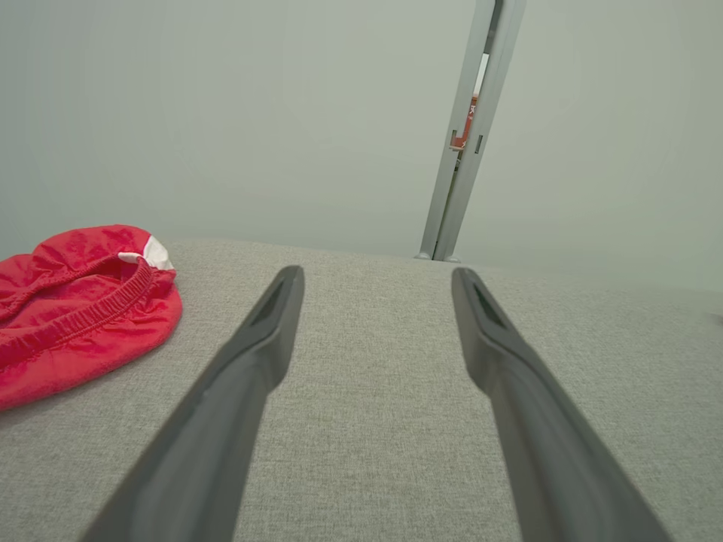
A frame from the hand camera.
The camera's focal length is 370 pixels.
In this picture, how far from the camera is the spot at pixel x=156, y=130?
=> Roughly 67.1 cm
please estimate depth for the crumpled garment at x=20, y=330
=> Roughly 24.5 cm
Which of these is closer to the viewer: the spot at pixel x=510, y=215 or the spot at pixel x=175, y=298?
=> The spot at pixel x=175, y=298
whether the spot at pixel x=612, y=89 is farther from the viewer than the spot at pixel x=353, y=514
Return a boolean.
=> True
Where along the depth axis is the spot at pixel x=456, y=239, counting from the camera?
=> Roughly 80.3 cm
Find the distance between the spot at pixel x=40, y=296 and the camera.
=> Roughly 29.2 cm
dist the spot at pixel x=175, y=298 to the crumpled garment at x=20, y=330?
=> Roughly 10.5 cm
